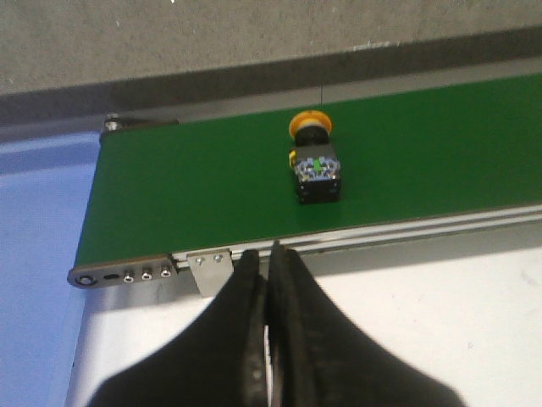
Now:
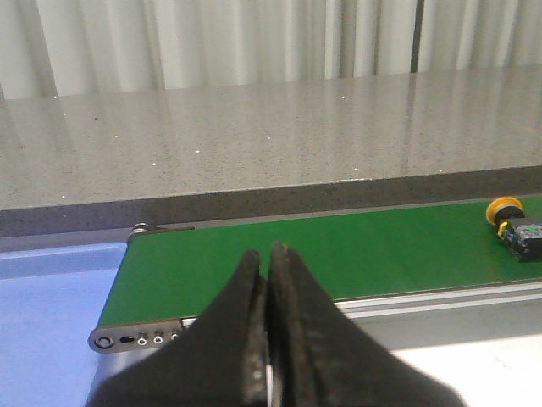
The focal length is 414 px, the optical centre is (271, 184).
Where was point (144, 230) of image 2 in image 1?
[118, 125]
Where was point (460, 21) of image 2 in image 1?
out of view
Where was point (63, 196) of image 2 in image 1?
[11, 79]
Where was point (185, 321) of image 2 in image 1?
[175, 256]
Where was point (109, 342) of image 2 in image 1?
[92, 280]
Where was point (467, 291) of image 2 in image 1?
[509, 210]
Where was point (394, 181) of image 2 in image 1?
[428, 45]
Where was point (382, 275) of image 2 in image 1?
[407, 189]
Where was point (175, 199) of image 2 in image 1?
[150, 81]
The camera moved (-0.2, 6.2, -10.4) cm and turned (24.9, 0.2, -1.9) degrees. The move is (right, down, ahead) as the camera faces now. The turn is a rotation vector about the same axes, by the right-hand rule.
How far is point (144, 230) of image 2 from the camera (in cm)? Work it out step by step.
Match in image 1: (118, 125)
Lens distortion: small
With the camera's turn undone = (118, 125) rotated by (-24.9, -0.2, 1.9) degrees = (111, 304)
Disparity in y = 304 - 230 = 74 px
Pixels from centre = 304 - 184 = 120 px
Depth = (focal length * move down - pixels from centre * move ahead) / disparity = (414 * 6.2 - 120 * (-10.4)) / 74 = (2566.8 - (-1248)) / 74 = 3814.8 / 74 = 51.6 cm
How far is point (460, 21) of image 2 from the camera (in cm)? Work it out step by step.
Match in image 1: out of view, so can't triangulate
Depth by eye ≈ 108.1 cm
